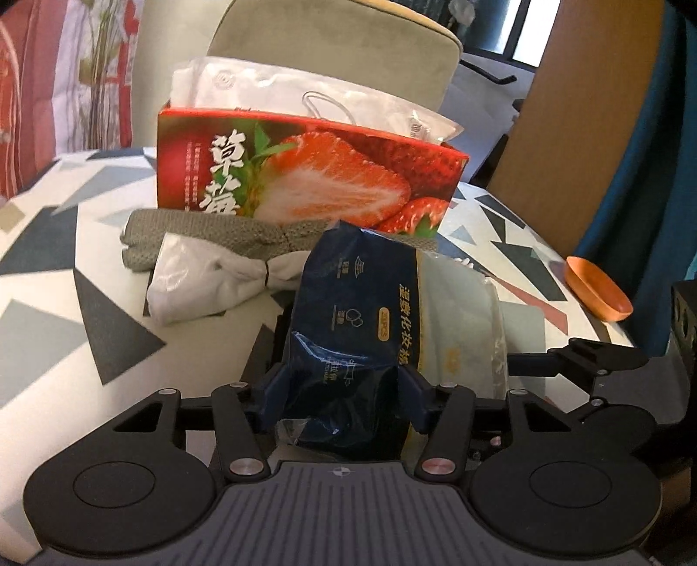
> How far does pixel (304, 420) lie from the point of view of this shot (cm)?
13.4 cm.
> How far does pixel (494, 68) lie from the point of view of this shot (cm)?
123.1 cm.
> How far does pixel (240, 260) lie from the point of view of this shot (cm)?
24.0 cm.
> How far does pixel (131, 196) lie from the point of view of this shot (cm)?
33.1 cm.
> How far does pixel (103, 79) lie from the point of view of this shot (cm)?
45.4 cm.
